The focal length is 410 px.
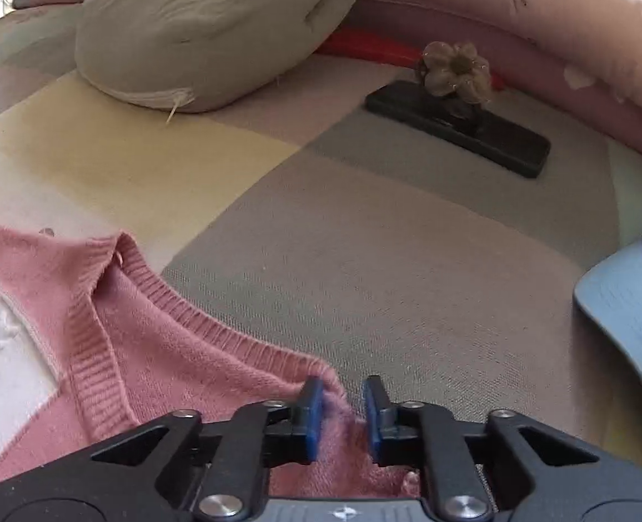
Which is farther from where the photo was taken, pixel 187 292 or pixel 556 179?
pixel 556 179

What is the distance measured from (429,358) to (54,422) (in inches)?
6.84

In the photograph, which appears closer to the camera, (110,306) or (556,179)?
(110,306)

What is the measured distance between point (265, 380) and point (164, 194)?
0.147m

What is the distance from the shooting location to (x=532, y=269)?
0.741ft

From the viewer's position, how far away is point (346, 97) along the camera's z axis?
0.350 meters

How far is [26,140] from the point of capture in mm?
297

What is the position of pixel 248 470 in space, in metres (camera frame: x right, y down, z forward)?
(-0.013, 0.035, 0.064)

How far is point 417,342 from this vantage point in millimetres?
189

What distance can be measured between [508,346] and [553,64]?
350 mm

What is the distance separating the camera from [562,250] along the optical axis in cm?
23.9

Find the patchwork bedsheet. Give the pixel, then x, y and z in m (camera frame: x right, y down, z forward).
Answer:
(415, 264), at (0.051, 0.002, 0.222)

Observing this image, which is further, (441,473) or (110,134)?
(110,134)

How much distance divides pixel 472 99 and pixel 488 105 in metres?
0.082

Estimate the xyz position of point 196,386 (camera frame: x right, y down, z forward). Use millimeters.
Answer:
(-52, 51, 163)

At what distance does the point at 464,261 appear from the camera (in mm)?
226

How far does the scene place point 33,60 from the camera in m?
0.440

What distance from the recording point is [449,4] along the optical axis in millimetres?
361

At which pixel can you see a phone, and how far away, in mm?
(459, 128), 307 mm
